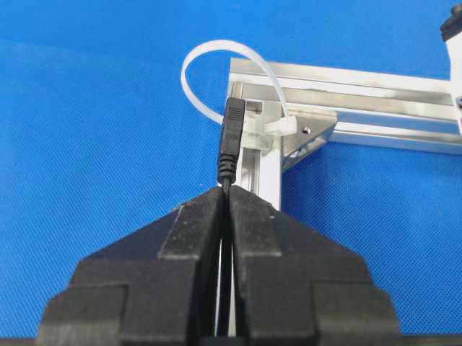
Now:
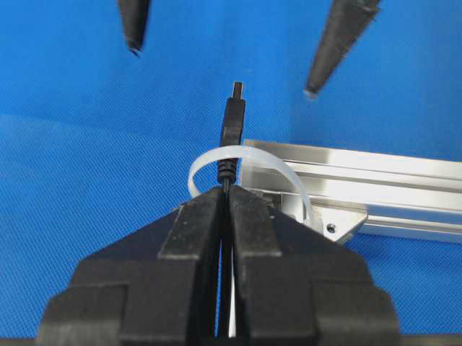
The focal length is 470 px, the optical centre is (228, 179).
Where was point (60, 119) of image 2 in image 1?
[67, 46]
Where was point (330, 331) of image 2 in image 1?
on the gripper
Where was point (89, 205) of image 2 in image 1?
[96, 118]
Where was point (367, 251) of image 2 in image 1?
[338, 156]
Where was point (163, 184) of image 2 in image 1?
[160, 101]
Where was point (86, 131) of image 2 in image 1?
[91, 57]
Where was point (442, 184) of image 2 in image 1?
[404, 95]
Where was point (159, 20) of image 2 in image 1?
out of view
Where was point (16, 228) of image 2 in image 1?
[33, 137]
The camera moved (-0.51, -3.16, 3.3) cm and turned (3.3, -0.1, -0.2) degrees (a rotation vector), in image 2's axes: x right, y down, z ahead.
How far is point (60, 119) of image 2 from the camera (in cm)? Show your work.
Match in image 1: (67, 46)
Lens distortion: small
With the camera's turn undone = (67, 46) rotated by (-3.3, 0.1, 0.2) degrees = (71, 74)
Disparity in y = 74 - 119 = -45 px
Pixels from centre = 74 - 179 = -105 px
Depth = (focal length * move down - pixels from centre * move ahead) / disparity = (470 * (-3.16) - (-105) * 3.3) / (-45) = (-1485.2 - (-346.5)) / (-45) = -1138.7 / (-45) = 25.3 cm
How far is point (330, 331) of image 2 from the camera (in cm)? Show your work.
Match in image 1: it moves with the camera, so can't triangulate
Depth: about 7.7 cm
